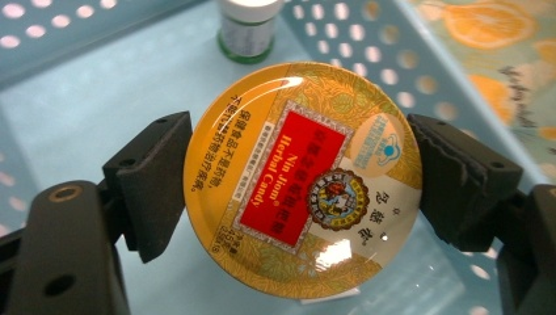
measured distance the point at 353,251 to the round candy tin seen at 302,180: 2.4 centimeters.
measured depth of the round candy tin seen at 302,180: 7.5 centimeters.
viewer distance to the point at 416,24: 12.3 centimeters.
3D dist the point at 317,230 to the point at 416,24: 10.3 centimeters.
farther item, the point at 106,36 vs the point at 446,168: The point at 106,36.
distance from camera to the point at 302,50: 20.4 centimeters.
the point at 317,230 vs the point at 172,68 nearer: The point at 317,230.
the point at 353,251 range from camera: 7.7 centimeters.
